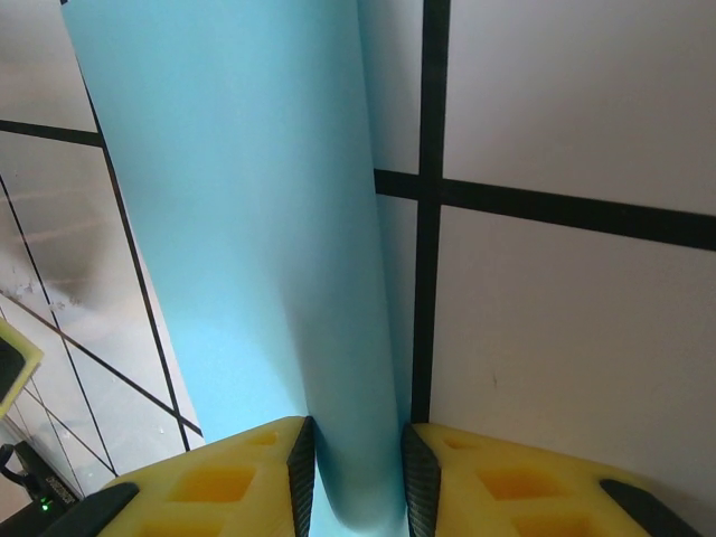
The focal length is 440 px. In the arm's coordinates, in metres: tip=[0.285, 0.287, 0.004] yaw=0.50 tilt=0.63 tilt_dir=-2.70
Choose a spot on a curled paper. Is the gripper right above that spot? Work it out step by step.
Curled paper: pixel (245, 201)
Where the gripper would land: (367, 436)
Gap right in the picture ≈ -0.024 m
Gap up in the picture ≈ 0.048 m
Picture right, in the arm's axes = (cos(yaw), sin(yaw)) = (cos(0.50), sin(0.50)) = (0.878, 0.479)
Picture up, in the arm's axes = (-sin(yaw), cos(yaw)) = (-0.479, 0.878)
Move = gap right × picture right + gap up × picture up = -0.024 × (0.878, 0.479) + 0.048 × (-0.479, 0.878) = (-0.044, 0.031) m
Goal = tip + move = (0.285, 0.287) + (-0.044, 0.031) = (0.241, 0.318) m
Length of the move = √((-0.044)² + 0.031²) = 0.054 m
Lined up (within 0.02 m)? 0.054 ≥ 0.02, so no
